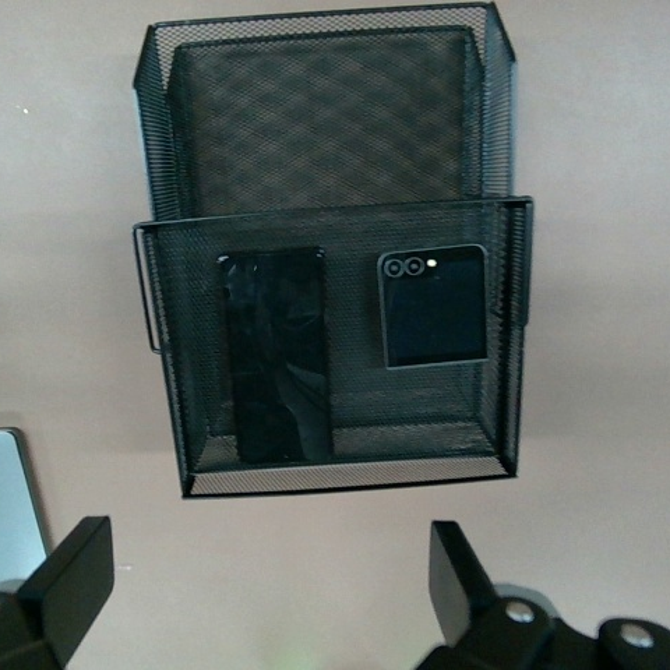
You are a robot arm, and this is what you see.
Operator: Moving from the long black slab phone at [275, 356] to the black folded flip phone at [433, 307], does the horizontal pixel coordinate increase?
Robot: yes
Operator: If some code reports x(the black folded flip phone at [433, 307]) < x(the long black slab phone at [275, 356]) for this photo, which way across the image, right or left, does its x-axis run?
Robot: left
